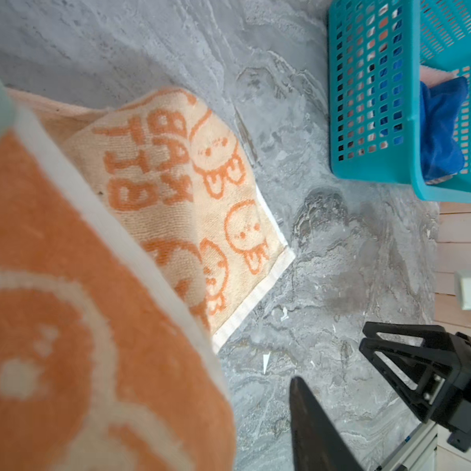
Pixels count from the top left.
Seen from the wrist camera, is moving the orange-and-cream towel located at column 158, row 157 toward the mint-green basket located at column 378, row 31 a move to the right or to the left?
Right

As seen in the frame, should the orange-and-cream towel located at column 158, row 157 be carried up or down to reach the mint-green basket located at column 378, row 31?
Up

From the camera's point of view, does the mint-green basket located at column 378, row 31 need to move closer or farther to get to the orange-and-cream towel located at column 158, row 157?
Closer

